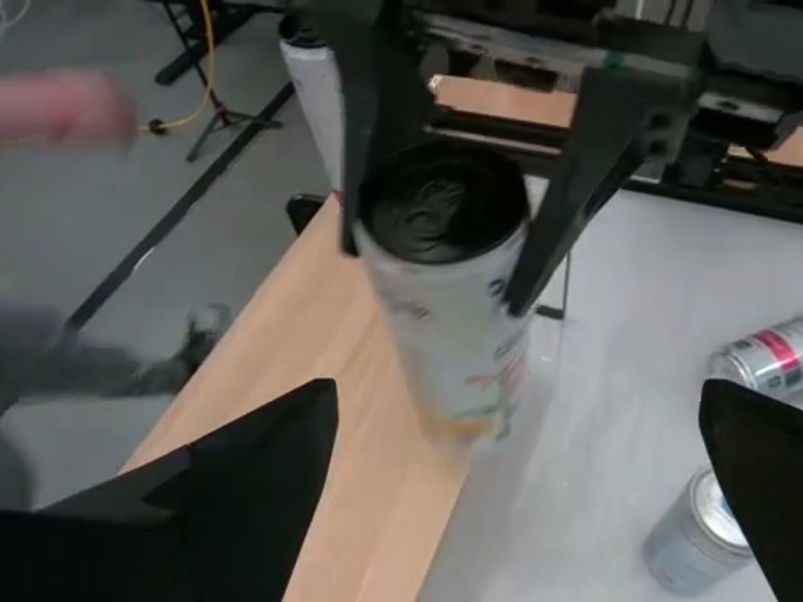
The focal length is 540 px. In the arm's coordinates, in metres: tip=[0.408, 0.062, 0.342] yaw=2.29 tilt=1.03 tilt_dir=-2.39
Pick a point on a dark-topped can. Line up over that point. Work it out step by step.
Dark-topped can: at (447, 318)
Spot straight below the gripper: below the picture
Error right in the picture ≈ -0.018 m
Error up in the picture ≈ 0.053 m
Picture right, in the arm's axes = (cos(yaw), sin(yaw)) = (cos(2.29), sin(2.29)) = (-0.659, 0.752)
Picture up, in the arm's axes = (-sin(yaw), cos(yaw)) = (-0.752, -0.659)
Move = error right × picture right + error up × picture up = -0.018 × (-0.659, 0.752) + 0.053 × (-0.752, -0.659) = (-0.028, -0.048) m
Target = tip + move = (0.408, 0.062) + (-0.028, -0.048) = (0.380, 0.014) m
Distance to move = √((-0.028)² + (-0.048)²) = 0.056 m
Lined up before the move (within 0.02 m)? 0.056 ≥ 0.02, so no
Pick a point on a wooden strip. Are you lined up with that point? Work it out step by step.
Wooden strip: at (343, 485)
Spot straight below the gripper: below the picture
Error right in the picture ≈ -0.093 m
Error up in the picture ≈ 0.061 m
Picture right, in the arm's axes = (cos(yaw), sin(yaw)) = (cos(2.29), sin(2.29)) = (-0.659, 0.752)
Picture up, in the arm's axes = (-sin(yaw), cos(yaw)) = (-0.752, -0.659)
Move = error right × picture right + error up × picture up = -0.093 × (-0.659, 0.752) + 0.061 × (-0.752, -0.659) = (0.015, -0.110) m
Target = tip + move = (0.408, 0.062) + (0.015, -0.110) = (0.423, -0.048) m
Distance to move = √(0.015² + (-0.110)²) = 0.111 m
Lined up (within 0.02 m)? 0.111 ≥ 0.02, so no
